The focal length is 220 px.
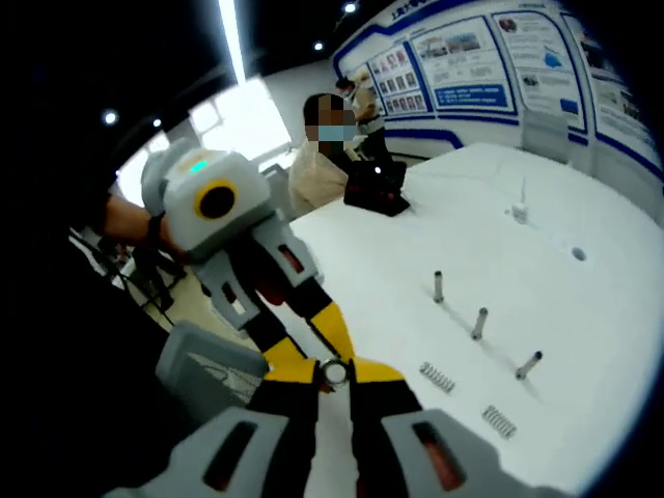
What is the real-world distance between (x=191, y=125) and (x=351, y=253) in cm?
460.3

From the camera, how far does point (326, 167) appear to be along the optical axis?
76.6cm

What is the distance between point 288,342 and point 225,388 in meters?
0.248

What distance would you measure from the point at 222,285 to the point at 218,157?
0.276 ft

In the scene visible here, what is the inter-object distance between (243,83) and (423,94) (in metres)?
3.205

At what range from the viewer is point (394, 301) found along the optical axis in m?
0.340

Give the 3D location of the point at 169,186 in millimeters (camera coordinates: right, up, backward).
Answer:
(-94, 40, -92)

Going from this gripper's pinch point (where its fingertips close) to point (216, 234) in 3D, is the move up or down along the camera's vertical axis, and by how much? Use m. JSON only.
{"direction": "up", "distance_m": 0.076}

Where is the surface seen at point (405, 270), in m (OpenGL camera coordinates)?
(0.127, -0.024, -0.385)

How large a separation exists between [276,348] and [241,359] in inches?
9.45

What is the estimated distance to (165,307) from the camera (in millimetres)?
2148

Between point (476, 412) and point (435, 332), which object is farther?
point (435, 332)

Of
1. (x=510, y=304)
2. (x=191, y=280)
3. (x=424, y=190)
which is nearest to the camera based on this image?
(x=510, y=304)

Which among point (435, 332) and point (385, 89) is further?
point (385, 89)

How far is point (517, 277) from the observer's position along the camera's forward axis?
26.8cm

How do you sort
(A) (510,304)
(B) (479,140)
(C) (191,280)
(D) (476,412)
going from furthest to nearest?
1. (C) (191,280)
2. (B) (479,140)
3. (A) (510,304)
4. (D) (476,412)

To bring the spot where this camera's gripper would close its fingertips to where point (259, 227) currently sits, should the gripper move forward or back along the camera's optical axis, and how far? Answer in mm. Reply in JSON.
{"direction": "forward", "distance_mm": 28}

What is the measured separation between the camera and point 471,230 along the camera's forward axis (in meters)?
0.396

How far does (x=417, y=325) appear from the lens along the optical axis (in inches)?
11.43

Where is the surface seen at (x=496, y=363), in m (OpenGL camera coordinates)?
(0.203, -0.134, -0.195)

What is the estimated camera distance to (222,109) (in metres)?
3.034

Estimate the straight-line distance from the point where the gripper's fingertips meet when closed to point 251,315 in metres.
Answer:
0.063

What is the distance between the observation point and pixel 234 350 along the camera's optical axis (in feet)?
0.985

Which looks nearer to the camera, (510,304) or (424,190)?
(510,304)

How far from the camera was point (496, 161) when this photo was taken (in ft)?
2.017

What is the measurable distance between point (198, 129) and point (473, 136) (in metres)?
4.519

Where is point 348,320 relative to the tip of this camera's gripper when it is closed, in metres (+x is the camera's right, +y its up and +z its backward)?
(0.016, -0.040, -0.219)
